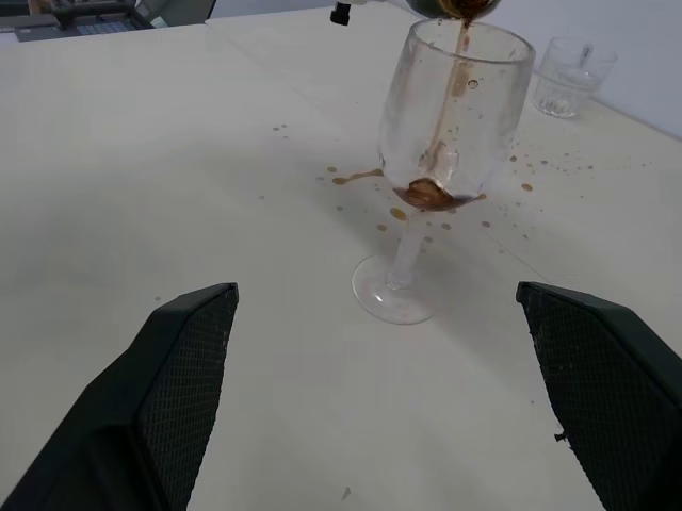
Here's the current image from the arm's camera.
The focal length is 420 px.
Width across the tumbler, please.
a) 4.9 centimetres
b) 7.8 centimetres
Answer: b
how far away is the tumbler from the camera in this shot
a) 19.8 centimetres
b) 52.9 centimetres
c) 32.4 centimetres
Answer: b
